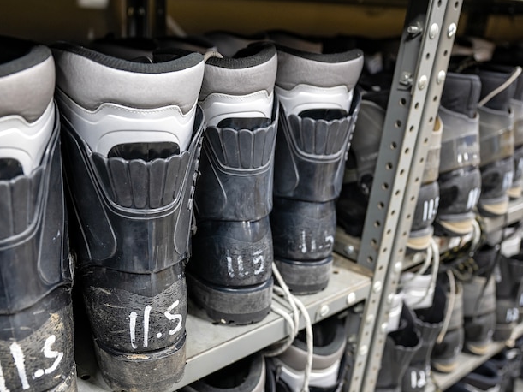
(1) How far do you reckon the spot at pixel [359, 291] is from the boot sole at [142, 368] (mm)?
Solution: 378 mm
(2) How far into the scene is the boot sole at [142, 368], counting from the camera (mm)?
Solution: 619 mm
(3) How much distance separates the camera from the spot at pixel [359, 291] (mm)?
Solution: 871 mm
